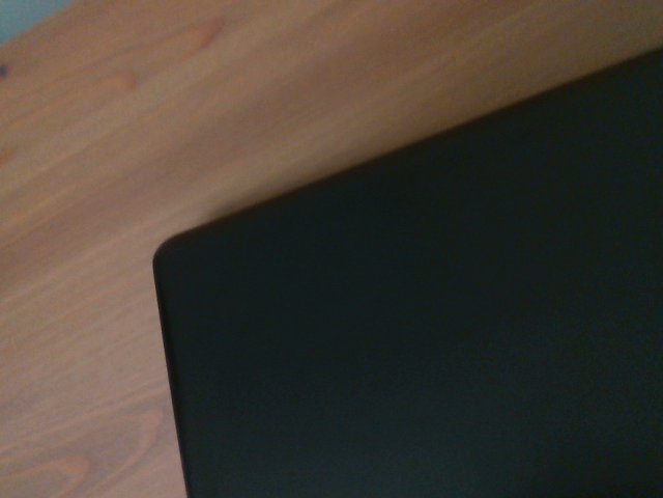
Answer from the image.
Query: What's the depth of the spot at (373, 254) in this frame in metres? Leave out the unit.
Result: 0.205
Query: Calculate the distance from the spot at (270, 134) to the spot at (56, 128). Answer in metres. Leave out the unit.
Result: 0.089
Query: What's the distance to the spot at (270, 134) from the camera position in metres? Leave out the unit.
Result: 0.247
